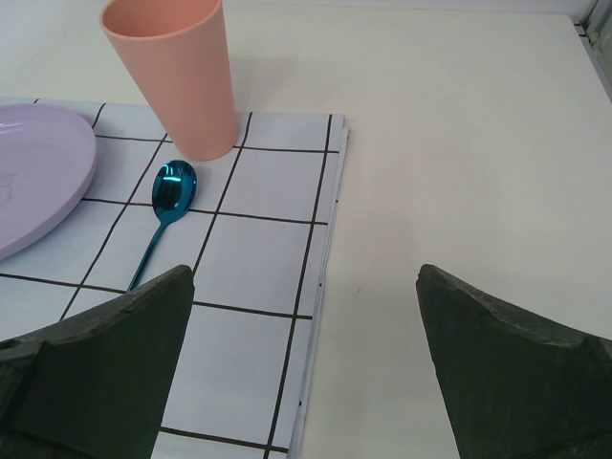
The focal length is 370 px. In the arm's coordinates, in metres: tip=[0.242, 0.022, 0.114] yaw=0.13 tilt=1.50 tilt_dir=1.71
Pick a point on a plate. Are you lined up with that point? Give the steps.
Plate: pixel (48, 143)
Where the gripper would land, going straight down: (317, 356)
Error right in the picture ≈ -0.268 m
Error up in the picture ≈ 0.212 m
Picture right, in the arm's axes = (cos(yaw), sin(yaw)) = (cos(0.13), sin(0.13)) = (0.992, 0.130)
Picture up, in the arm's axes = (-sin(yaw), cos(yaw)) = (-0.130, 0.992)
Move = error right × picture right + error up × picture up = -0.268 × (0.992, 0.130) + 0.212 × (-0.130, 0.992) = (-0.293, 0.175) m
New position = tip + move = (0.242, 0.022) + (-0.293, 0.175) = (-0.051, 0.197) m
Distance to move = √((-0.293)² + 0.175²) = 0.341 m
Lined up (within 0.02 m)? 0.341 ≥ 0.02, so no
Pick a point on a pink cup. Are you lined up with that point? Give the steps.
Pink cup: pixel (168, 42)
Where the gripper would land, going straight down: (317, 356)
Error right in the picture ≈ -0.091 m
Error up in the picture ≈ 0.172 m
Picture right, in the arm's axes = (cos(yaw), sin(yaw)) = (cos(0.13), sin(0.13)) = (0.992, 0.130)
Picture up, in the arm's axes = (-sin(yaw), cos(yaw)) = (-0.130, 0.992)
Move = error right × picture right + error up × picture up = -0.091 × (0.992, 0.130) + 0.172 × (-0.130, 0.992) = (-0.113, 0.159) m
New position = tip + move = (0.242, 0.022) + (-0.113, 0.159) = (0.129, 0.181) m
Distance to move = √((-0.113)² + 0.159²) = 0.195 m
Lined up (within 0.02 m)? 0.195 ≥ 0.02, so no
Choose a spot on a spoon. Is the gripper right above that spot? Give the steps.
Spoon: pixel (175, 184)
Where the gripper would land, going straight down: (317, 356)
Error right in the picture ≈ -0.114 m
Error up in the picture ≈ 0.134 m
Picture right, in the arm's axes = (cos(yaw), sin(yaw)) = (cos(0.13), sin(0.13)) = (0.992, 0.130)
Picture up, in the arm's axes = (-sin(yaw), cos(yaw)) = (-0.130, 0.992)
Move = error right × picture right + error up × picture up = -0.114 × (0.992, 0.130) + 0.134 × (-0.130, 0.992) = (-0.131, 0.118) m
New position = tip + move = (0.242, 0.022) + (-0.131, 0.118) = (0.111, 0.140) m
Distance to move = √((-0.131)² + 0.118²) = 0.176 m
Lined up (within 0.02 m)? 0.176 ≥ 0.02, so no
